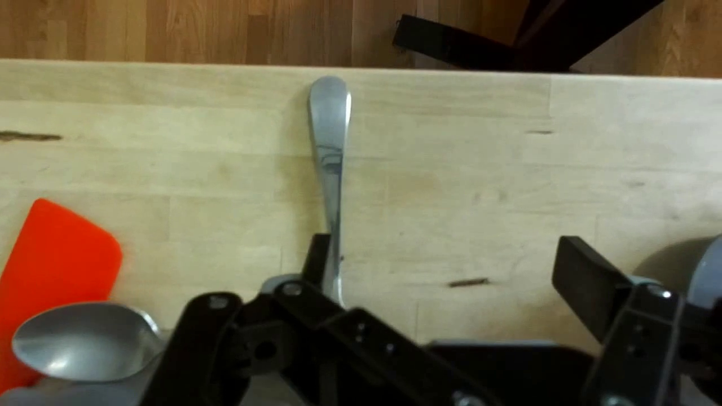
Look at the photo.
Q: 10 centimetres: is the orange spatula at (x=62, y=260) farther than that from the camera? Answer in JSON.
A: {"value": true}
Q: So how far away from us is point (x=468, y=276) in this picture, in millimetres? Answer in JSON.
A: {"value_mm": 208}
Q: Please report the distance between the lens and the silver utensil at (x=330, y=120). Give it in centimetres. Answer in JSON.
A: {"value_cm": 20.5}
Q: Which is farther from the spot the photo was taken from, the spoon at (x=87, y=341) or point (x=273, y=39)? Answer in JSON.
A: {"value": "point (x=273, y=39)"}
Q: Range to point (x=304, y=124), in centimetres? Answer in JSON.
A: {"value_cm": 21.1}
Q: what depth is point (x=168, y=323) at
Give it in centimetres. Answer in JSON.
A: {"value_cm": 21.8}
